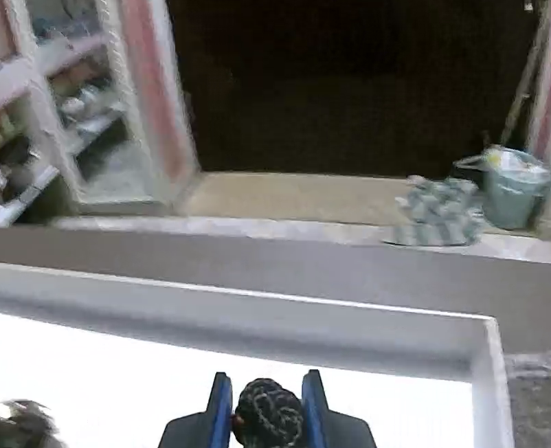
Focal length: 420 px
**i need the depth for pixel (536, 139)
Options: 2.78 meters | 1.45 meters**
1.45 meters

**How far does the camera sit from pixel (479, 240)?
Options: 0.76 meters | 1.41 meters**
1.41 meters

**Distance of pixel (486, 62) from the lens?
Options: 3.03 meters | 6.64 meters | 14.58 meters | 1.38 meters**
1.38 meters

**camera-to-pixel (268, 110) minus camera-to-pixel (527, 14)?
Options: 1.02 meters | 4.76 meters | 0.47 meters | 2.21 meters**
0.47 meters

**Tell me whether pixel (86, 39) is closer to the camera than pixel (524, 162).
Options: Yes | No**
No

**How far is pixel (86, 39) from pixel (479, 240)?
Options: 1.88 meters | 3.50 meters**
1.88 meters

